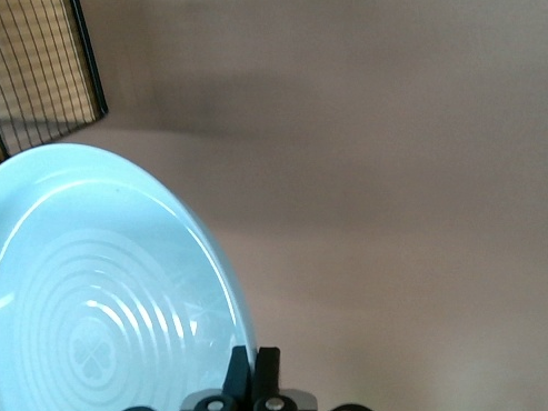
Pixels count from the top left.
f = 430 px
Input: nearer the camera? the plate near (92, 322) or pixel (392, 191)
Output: The plate near (92, 322) is nearer the lens.
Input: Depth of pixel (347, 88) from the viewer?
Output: The depth is 409 mm.
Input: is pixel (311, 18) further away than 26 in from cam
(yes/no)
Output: no
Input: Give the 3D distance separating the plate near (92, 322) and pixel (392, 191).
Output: I get 336 mm.
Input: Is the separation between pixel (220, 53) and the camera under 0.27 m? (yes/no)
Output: no
